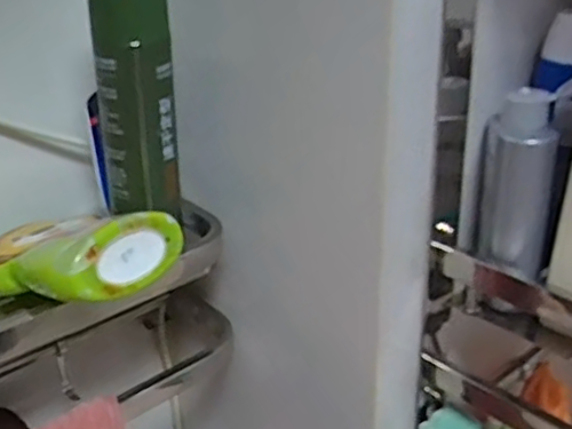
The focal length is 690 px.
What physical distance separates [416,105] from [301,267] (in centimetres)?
18.2

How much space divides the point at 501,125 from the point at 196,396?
0.411 m

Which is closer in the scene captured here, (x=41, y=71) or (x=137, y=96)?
(x=137, y=96)

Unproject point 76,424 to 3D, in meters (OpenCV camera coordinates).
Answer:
(-0.141, 0.142, 0.450)

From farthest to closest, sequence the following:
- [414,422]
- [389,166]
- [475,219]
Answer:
[414,422], [475,219], [389,166]

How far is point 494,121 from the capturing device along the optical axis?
447 mm

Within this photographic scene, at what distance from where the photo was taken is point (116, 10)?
1.388ft

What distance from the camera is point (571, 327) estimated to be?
434mm

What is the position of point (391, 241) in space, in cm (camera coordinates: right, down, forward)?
(6.7, 1.8, 44.8)

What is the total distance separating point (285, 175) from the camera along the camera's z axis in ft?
1.720

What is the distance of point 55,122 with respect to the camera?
1.838 ft

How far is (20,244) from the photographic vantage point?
18.15 inches

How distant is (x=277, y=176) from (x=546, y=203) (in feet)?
0.624

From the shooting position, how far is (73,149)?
52.9cm

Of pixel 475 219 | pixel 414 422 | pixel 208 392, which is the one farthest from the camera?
pixel 208 392

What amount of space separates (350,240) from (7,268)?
0.793ft

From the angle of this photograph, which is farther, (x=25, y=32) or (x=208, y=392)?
(x=208, y=392)

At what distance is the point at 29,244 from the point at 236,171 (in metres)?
0.175

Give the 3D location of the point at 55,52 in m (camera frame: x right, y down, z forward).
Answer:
(-0.188, -0.133, 0.552)

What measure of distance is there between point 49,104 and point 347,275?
279 millimetres

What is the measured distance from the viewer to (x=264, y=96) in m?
0.508

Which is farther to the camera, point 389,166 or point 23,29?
point 23,29

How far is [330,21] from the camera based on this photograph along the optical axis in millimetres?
435
